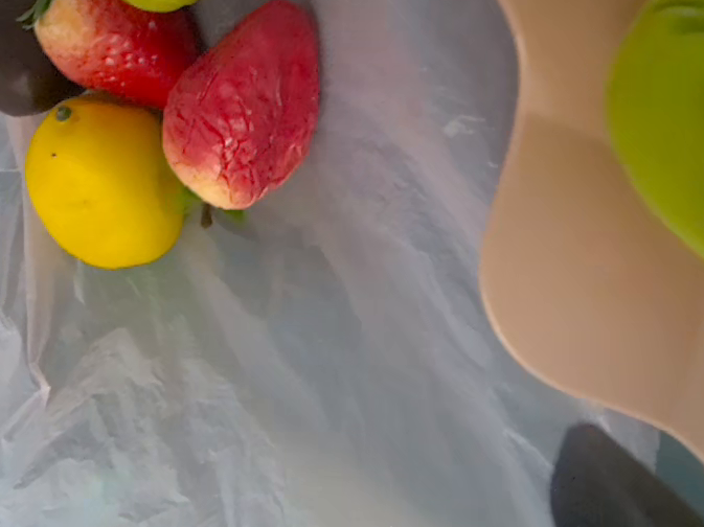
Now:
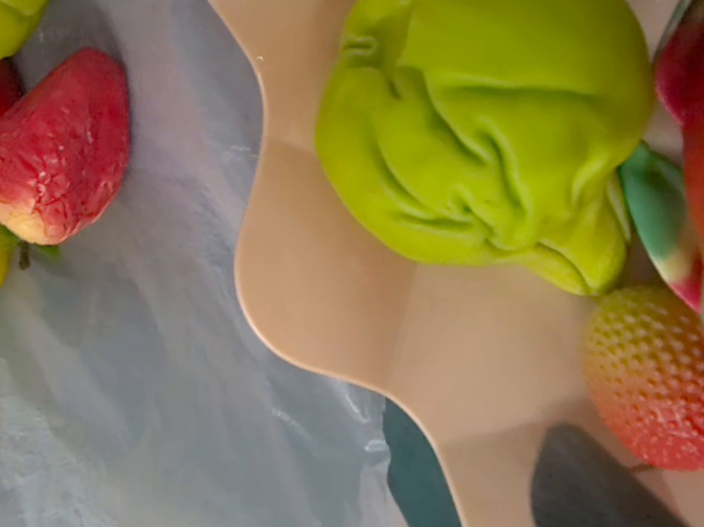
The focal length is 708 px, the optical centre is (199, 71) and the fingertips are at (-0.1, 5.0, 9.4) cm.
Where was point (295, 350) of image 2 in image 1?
[552, 370]
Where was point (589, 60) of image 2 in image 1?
out of view
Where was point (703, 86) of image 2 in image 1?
out of view
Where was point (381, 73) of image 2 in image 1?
out of view
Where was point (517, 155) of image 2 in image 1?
out of view
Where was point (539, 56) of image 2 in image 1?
out of view
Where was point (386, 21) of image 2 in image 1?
out of view
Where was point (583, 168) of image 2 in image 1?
out of view
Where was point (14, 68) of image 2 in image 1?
[193, 17]
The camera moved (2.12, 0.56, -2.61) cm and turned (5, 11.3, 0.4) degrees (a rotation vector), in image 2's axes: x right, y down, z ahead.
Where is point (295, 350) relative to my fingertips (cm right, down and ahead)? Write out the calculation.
In image 1: (552, 370)
Lens distortion: small
With the camera's turn undone = (552, 370) rotated by (-5, -11.3, -0.4) degrees = (404, 418)
Disparity in x = 404 - 295 = 109 px
Pixels from centre = 404 - 199 = 205 px
Depth = (focal length · move right - pixels from centre · move ahead) / disparity = (708 · 2.12 - 205 · (-2.61)) / 109 = (1500.96 - (-535.05)) / 109 = 2036.01 / 109 = 18.7 cm
Right of the camera ≈ 2.5 cm
Down from the camera ≈ 6.9 cm
From the fingertips = (right, down, depth) - fingertips = (2.5, 6.9, 18.7) - (-0.1, 5.0, 9.4) = (2.6, 1.9, 9.3) cm
If I closed now, would that point be between the fingertips? no
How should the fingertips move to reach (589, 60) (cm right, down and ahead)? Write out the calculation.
In image 1: out of view, so can't triangulate
Depth ≈ 12.8 cm
Right of the camera = (x - centre x) · depth / focal length = (589 - 199) · 12.8 / 708 = 7.1 cm
Down from the camera = (y - centre y) · depth / focal length = (60 - 71) · 12.8 / 708 = -0.2 cm
From the fingertips = (right, down, depth) - fingertips = (7.1, -0.2, 12.8) - (-0.1, 5.0, 9.4) = (7.2, -5.2, 3.4) cm
If I closed now, would that point be between the fingertips? no
